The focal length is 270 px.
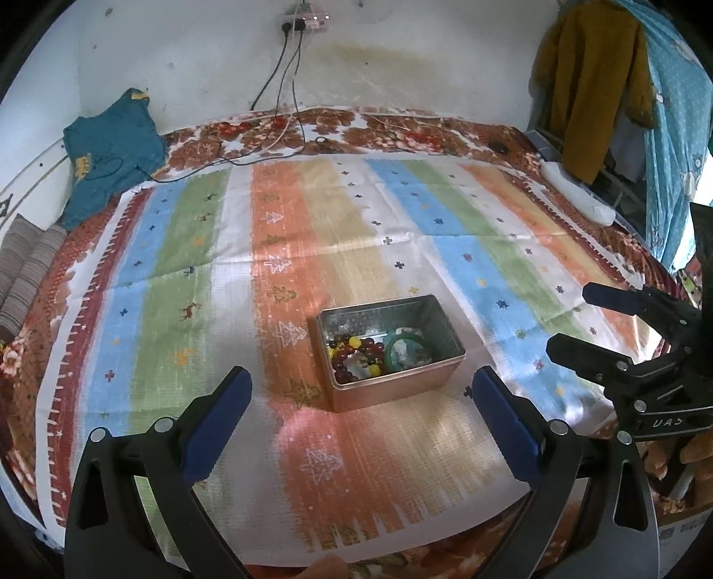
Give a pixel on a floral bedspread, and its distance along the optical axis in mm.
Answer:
[401, 129], 875 mm

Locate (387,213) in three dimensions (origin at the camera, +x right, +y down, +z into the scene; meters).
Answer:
(0.052, -0.162, 0.535)

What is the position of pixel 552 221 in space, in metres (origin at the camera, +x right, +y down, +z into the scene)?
(0.577, -0.219, 0.662)

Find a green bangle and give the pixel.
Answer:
(403, 350)

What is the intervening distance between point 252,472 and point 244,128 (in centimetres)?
99.9

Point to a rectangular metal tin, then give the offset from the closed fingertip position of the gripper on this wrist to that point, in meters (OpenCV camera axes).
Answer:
(450,343), offset (0.098, 0.019, 0.154)

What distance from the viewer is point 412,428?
0.859 ft

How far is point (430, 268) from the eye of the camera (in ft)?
1.440

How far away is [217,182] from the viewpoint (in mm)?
562

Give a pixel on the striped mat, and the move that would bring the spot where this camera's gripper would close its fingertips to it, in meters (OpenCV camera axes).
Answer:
(201, 250), offset (-0.275, -0.110, 0.280)

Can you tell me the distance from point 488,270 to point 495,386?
0.417m

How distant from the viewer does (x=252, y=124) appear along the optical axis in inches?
31.31

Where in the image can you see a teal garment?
(112, 152)

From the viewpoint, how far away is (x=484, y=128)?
99.4cm

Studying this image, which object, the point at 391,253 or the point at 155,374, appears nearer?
the point at 155,374

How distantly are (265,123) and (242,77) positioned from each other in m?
0.230

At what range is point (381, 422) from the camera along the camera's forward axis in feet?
0.874

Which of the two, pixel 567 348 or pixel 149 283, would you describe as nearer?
pixel 567 348

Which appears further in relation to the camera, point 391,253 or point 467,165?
point 467,165

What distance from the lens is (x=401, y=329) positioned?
1.135 ft

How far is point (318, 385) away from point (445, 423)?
0.147 meters

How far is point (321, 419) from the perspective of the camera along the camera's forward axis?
10.28 inches
